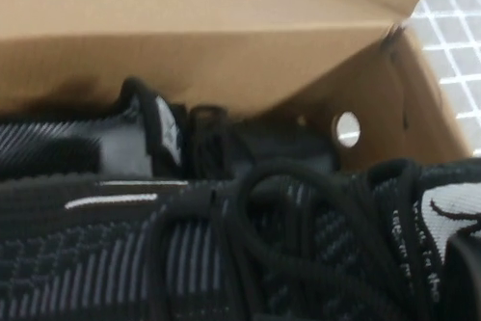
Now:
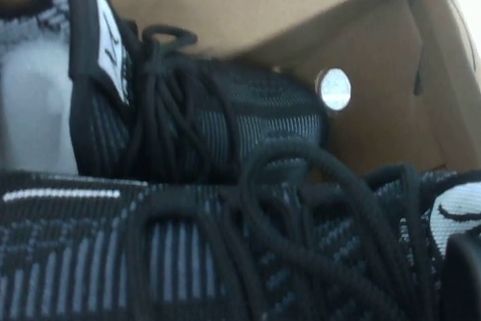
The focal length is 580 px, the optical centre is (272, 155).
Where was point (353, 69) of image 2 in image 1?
[359, 112]
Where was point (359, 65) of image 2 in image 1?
[363, 108]
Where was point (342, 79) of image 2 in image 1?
[353, 120]
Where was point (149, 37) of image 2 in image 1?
[194, 116]
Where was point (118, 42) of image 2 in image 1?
[173, 125]
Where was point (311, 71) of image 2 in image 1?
[328, 117]
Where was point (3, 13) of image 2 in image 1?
[99, 115]
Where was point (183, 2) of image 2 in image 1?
[217, 85]
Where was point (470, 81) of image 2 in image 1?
[441, 115]
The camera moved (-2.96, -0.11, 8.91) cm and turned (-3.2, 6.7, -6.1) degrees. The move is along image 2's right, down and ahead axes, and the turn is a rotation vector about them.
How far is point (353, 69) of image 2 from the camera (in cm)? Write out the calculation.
In image 1: (359, 112)
Lens distortion: small
Without the rotation = (359, 112) rotated by (3.2, -6.7, 6.1) degrees = (297, 86)
Shift in x = 297 − 353 = -56 px
Pixels from centre = 297 − 272 = 25 px
Depth = (focal length × move right − pixels from centre × move ahead) ÷ shift = (580 × (-2.96) − 25 × 8.91) ÷ (-56) = (-1716.8 − 222.75) ÷ (-56) = -1939.55 ÷ (-56) = 34.6 cm
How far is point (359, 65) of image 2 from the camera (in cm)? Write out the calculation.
In image 1: (363, 108)
Lens distortion: small
Without the rotation = (363, 108) rotated by (3.2, -6.7, 6.1) degrees = (301, 82)
Shift in x = 301 − 359 = -58 px
Pixels from centre = 301 − 272 = 29 px
Depth = (focal length × move right − pixels from centre × move ahead) ÷ shift = (580 × (-2.96) − 29 × 8.91) ÷ (-58) = (-1716.8 − 258.39) ÷ (-58) = -1975.19 ÷ (-58) = 34.1 cm
